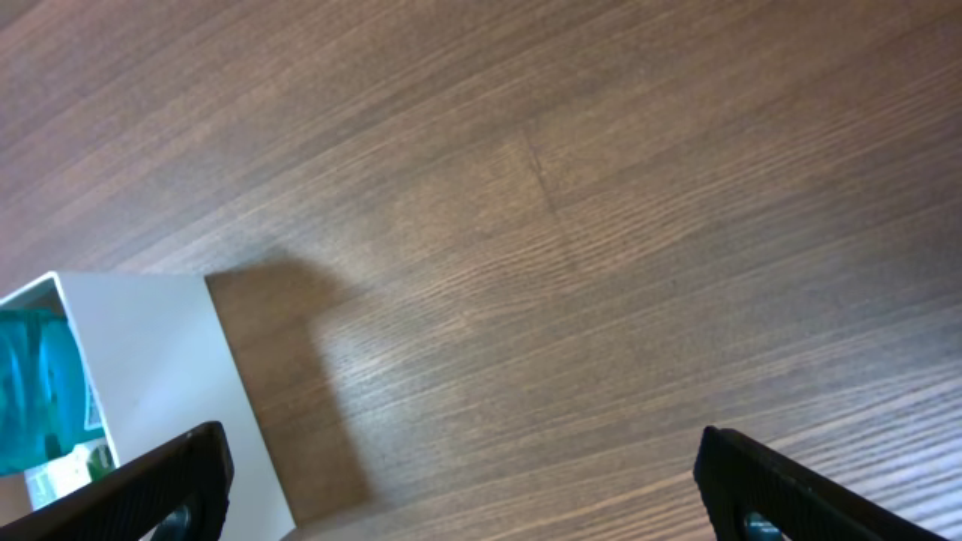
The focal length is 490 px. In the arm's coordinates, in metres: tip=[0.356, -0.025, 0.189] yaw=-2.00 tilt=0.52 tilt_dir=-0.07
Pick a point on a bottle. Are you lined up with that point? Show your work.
Bottle: pixel (48, 404)
Where the gripper would land: (543, 344)
Error right in the picture ≈ -0.226 m
Error up in the picture ≈ -0.024 m
Picture right, in the arm's axes = (cos(yaw), sin(yaw)) = (cos(-2.00), sin(-2.00)) = (-0.416, -0.909)
Picture up, in the arm's axes = (-sin(yaw), cos(yaw)) = (0.909, -0.416)
Move = error right × picture right + error up × picture up = -0.226 × (-0.416, -0.909) + (-0.024) × (0.909, -0.416) = (0.072, 0.215) m
Goal = tip + move = (0.356, -0.025) + (0.072, 0.215) = (0.428, 0.190) m
Distance to move = √(0.072² + 0.215²) = 0.227 m
Lined up (within 0.02 m)? 0.227 ≥ 0.02, so no
